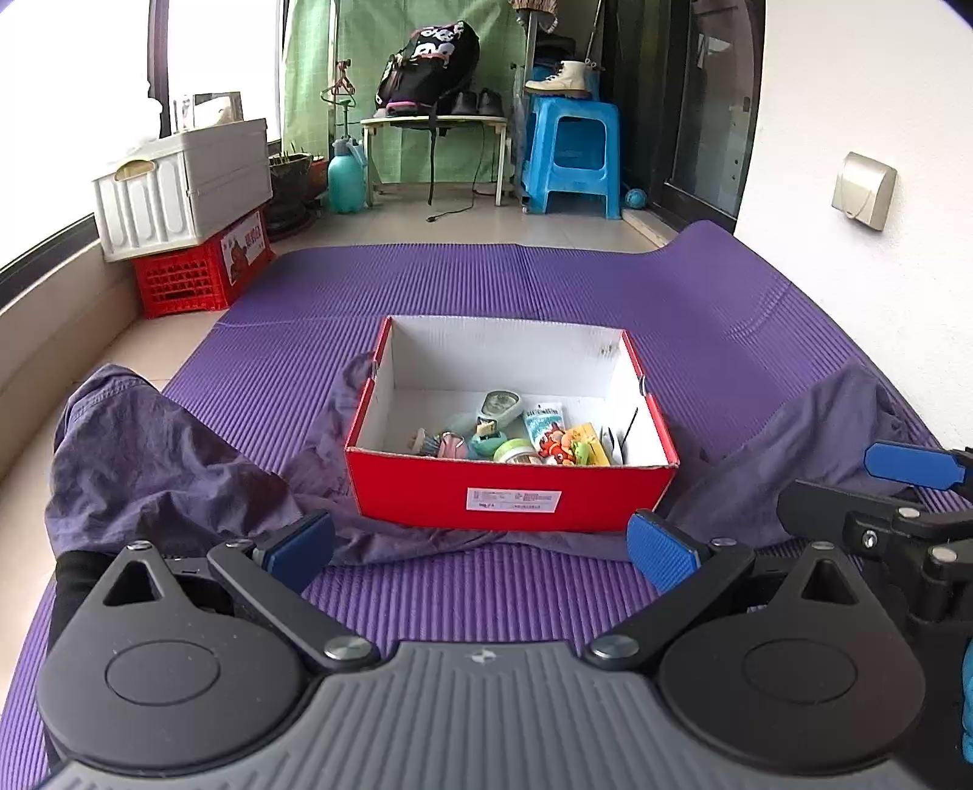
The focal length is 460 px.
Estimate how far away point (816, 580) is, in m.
0.07
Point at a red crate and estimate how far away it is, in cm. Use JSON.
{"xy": [195, 268], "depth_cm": 77.0}
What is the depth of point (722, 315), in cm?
82.3
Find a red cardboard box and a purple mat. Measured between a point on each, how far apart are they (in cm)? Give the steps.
Red cardboard box: at (511, 496), depth ≈ 37.7 cm
Purple mat: at (517, 292), depth ≈ 87.0 cm
Difference in the image plane ≈ 29.7 cm
Depth difference = 87.0 - 37.7 = 49.3 cm
Straight-line distance = √(difference in the image plane² + depth difference²) = √(29.7² + 49.3²) = 57.6 cm
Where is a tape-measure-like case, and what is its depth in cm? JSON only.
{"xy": [500, 405], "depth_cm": 51.5}
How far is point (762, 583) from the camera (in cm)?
7.7
